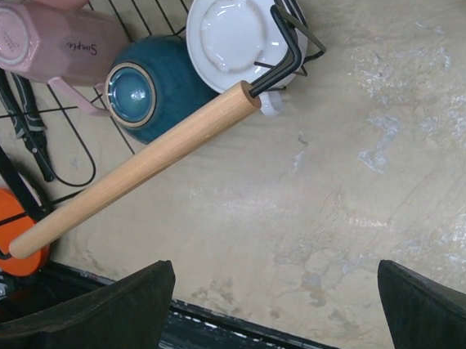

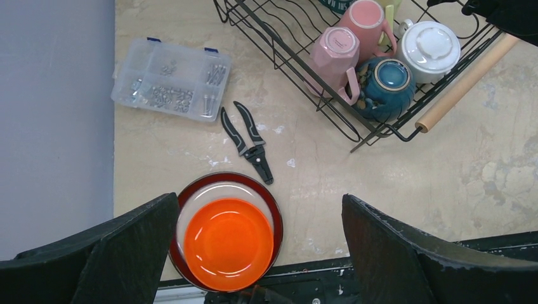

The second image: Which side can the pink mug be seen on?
right
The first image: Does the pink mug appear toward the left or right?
left
